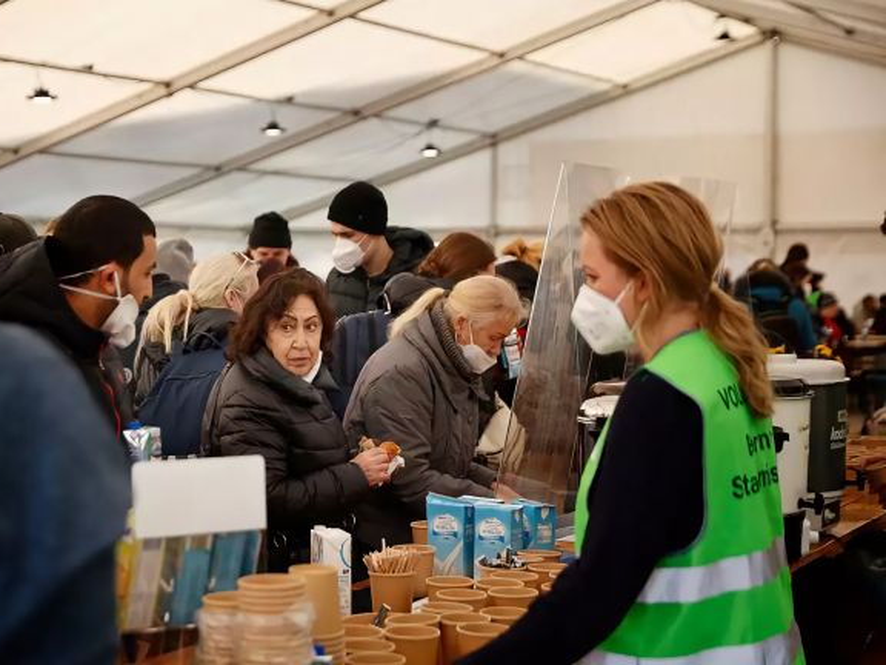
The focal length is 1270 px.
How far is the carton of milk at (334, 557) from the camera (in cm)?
248.2
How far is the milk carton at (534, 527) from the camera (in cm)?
306.4
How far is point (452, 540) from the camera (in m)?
2.938
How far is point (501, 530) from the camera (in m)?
2.920
